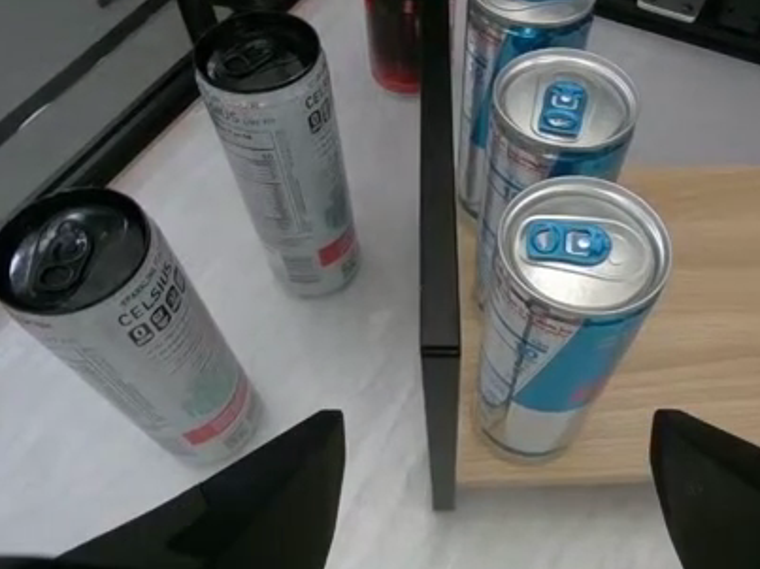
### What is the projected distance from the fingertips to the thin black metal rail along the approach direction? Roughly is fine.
3 in forward.

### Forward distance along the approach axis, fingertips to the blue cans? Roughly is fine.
Roughly 3 in ahead of the tips.

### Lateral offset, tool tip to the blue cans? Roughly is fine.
Just about 1 in right.

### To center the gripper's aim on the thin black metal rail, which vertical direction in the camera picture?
Up, toward the thin black metal rail.

